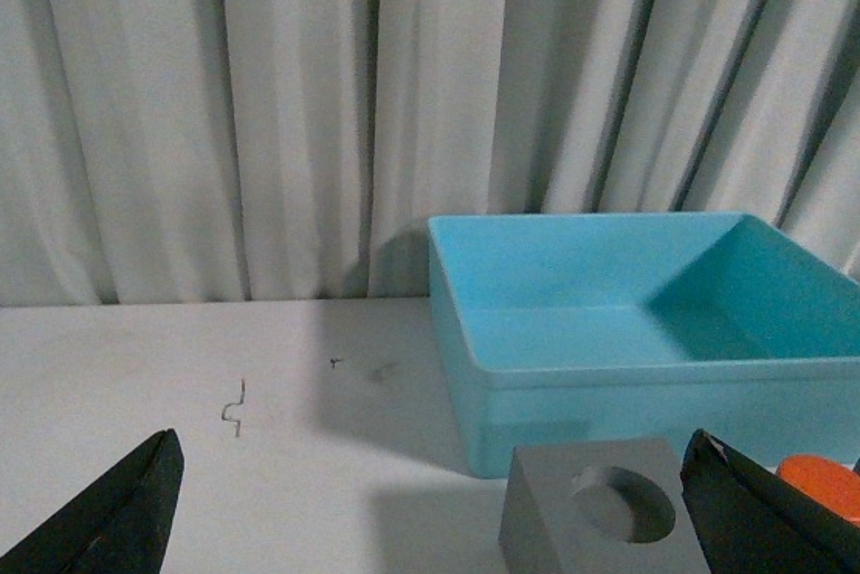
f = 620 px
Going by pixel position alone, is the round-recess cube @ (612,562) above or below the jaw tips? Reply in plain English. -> The round-recess cube @ (612,562) appears below the jaw tips in the photo.
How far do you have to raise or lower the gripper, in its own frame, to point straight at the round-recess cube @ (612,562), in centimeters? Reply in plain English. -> The up/down move of the end effector in its own frame that lines it up with the round-recess cube @ (612,562) is 17 centimetres down.
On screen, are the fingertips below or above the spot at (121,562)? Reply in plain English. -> The fingertips appear above the spot at (121,562) in the photo.
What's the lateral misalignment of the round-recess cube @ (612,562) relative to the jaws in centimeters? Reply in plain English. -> Measured left/right from the fingertips, the round-recess cube @ (612,562) sits 10 centimetres right.
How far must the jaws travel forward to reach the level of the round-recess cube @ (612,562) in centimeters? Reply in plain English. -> Along the gripper's pointing direction, the round-recess cube @ (612,562) lies ahead of the fingertips by 11 centimetres.
